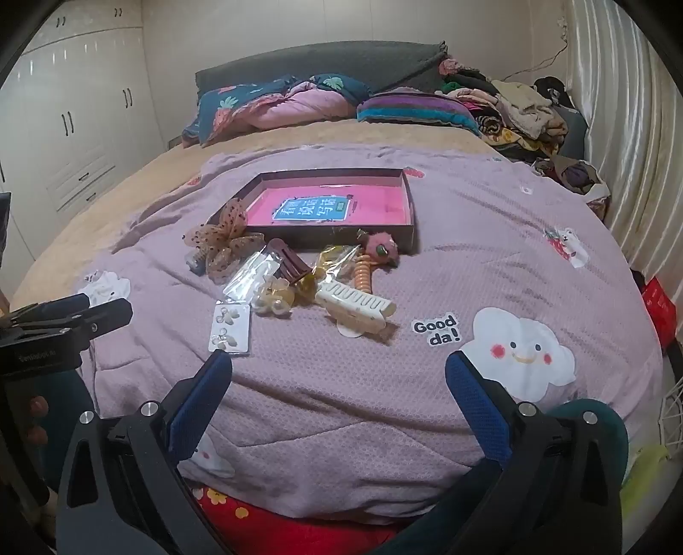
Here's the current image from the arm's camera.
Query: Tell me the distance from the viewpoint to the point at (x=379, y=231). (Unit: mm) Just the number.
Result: 316
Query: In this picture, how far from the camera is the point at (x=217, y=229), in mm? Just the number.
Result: 315
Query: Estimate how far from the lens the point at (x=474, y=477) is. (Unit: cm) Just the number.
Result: 15.7
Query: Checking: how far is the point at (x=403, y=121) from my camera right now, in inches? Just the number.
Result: 42.8
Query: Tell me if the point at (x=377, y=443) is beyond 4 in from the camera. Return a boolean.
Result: True
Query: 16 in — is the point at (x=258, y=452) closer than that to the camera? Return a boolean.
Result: True
